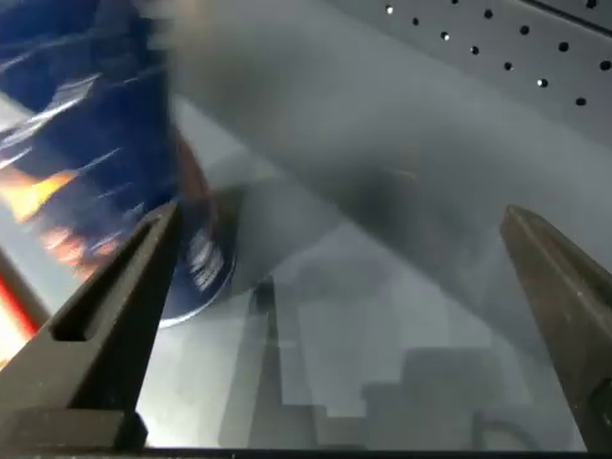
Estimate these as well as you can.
Query: Depth to pixel (538,362), please. Answer in mm. Format: JSON
Result: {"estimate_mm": 183}
Query: Depth to pixel (425,203), please. Answer in mm. Format: JSON
Result: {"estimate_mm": 237}
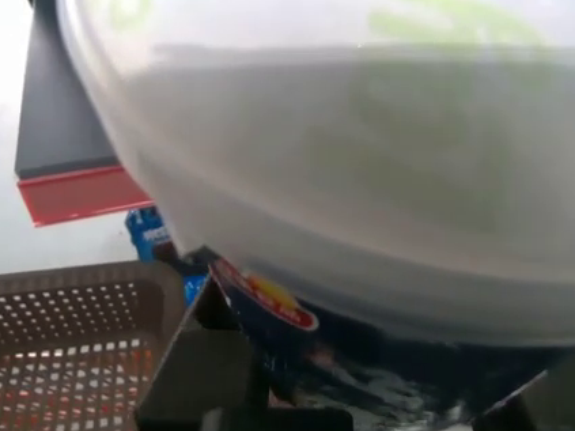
Query: Depth to pixel (33,75), please. Answer in mm. Format: JSON
Result: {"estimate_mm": 439}
Query: Depth to pixel (75,321), please. Answer in mm. Format: JSON
Result: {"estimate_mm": 401}
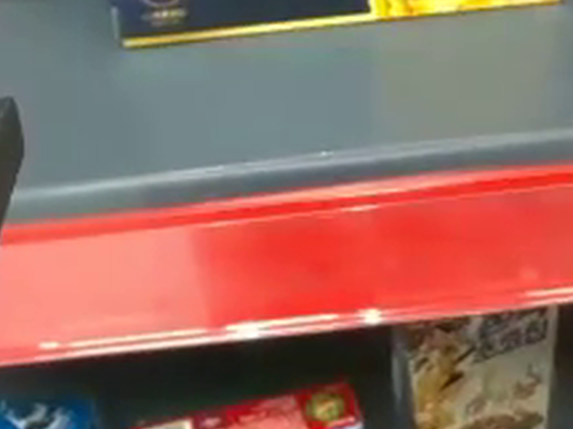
Query: Depth to pixel (283,105), please. Answer in mm. Format: JSON
Result: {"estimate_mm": 278}
Query: Depth to pixel (513,222), please. Answer in mm. Format: JSON
Result: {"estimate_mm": 251}
